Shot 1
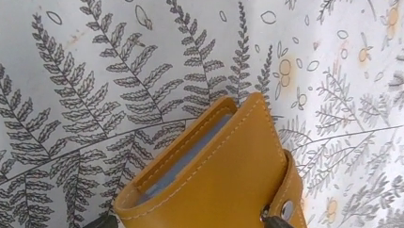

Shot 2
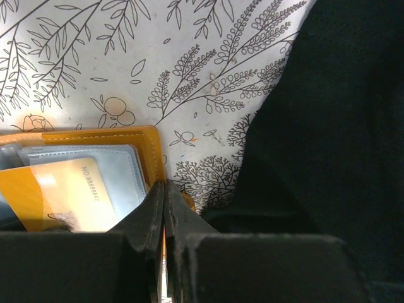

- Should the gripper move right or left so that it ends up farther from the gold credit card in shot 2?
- Right.
